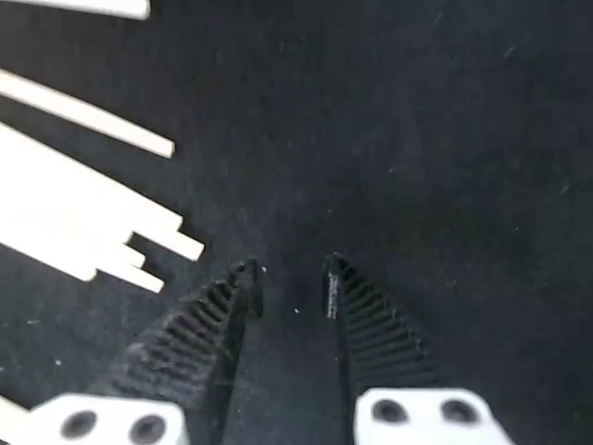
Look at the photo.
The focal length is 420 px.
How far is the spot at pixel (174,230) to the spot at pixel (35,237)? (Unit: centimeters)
4.6 centimeters
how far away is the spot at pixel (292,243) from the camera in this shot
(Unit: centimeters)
14.2 centimeters
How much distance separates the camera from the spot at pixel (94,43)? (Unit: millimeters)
137 millimeters
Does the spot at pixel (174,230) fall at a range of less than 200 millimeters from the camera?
yes
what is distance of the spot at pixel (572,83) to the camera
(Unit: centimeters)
14.1 centimeters
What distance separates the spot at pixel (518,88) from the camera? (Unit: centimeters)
14.1 centimeters
